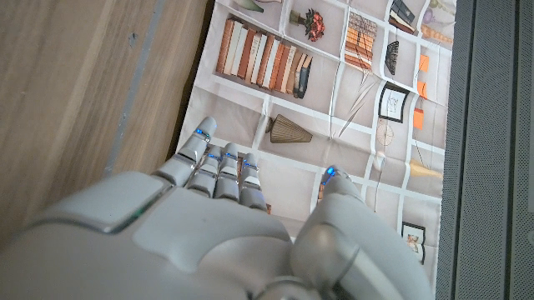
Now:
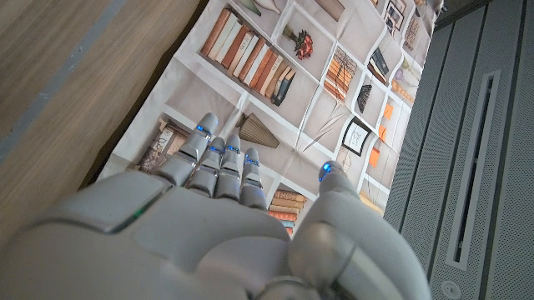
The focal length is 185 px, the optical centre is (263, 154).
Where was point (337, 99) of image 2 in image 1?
[363, 70]
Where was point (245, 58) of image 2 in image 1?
[259, 62]
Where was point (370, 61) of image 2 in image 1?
[390, 14]
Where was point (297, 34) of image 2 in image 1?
[304, 16]
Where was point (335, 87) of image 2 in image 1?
[357, 58]
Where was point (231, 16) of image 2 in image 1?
[235, 24]
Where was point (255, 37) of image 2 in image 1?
[263, 37]
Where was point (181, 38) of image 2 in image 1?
[195, 64]
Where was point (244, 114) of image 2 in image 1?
[271, 118]
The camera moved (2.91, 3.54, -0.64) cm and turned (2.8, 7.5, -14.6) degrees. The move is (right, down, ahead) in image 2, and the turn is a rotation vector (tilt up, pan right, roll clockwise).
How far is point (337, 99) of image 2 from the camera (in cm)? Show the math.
In image 1: (363, 70)
Lens distortion: small, but non-square pixels can throw off triangulation
Depth by eye ~ 63.1 cm
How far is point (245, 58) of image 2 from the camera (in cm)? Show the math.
In image 1: (259, 62)
Lens distortion: small, but non-square pixels can throw off triangulation
Depth by eye ~ 51.9 cm
